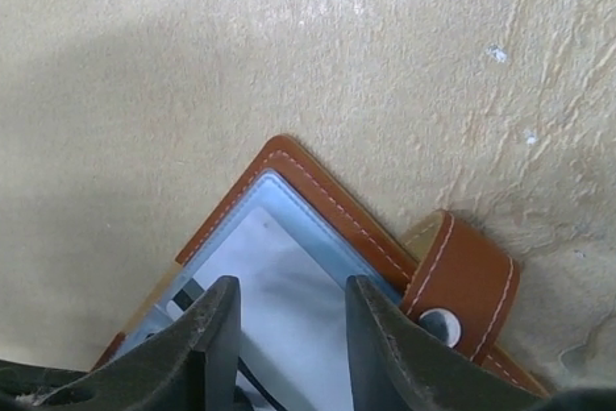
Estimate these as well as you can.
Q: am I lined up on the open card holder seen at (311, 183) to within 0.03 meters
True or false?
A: true
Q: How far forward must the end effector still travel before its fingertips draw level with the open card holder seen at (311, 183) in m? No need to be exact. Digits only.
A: 0.02
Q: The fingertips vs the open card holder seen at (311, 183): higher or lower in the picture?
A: lower
